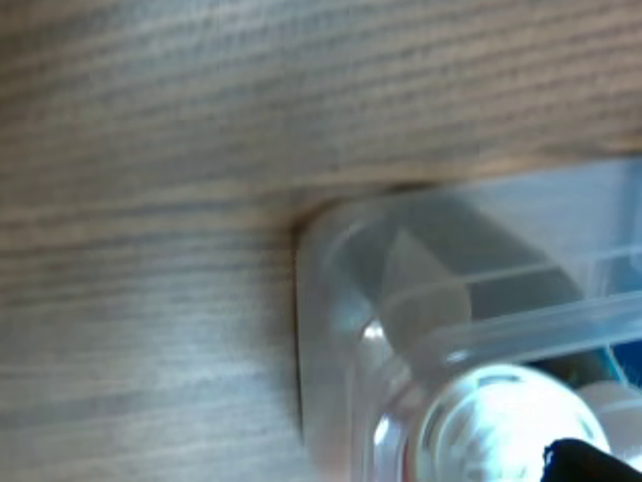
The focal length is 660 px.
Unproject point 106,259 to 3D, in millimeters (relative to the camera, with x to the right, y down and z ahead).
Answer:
(-68, 6, 202)

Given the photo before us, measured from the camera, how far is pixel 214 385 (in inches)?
9.15

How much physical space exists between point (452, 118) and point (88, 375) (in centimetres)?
14.6

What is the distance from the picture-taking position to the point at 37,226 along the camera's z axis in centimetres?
19.1

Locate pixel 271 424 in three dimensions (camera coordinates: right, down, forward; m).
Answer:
(-0.019, 0.068, 0.246)

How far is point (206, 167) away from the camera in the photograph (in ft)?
0.655

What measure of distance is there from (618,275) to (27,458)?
0.222 meters

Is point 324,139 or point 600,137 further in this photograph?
point 600,137

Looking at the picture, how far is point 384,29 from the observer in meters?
0.199

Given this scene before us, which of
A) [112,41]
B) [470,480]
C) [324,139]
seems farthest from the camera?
[324,139]

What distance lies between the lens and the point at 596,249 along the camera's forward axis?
24.9cm

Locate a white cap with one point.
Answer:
[508,452]

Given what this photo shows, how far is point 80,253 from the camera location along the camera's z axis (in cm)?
19.8

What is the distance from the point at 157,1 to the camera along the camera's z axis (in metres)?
0.176

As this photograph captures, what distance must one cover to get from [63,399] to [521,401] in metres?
0.158

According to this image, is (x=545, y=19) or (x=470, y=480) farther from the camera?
(x=545, y=19)

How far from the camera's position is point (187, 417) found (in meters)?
0.235
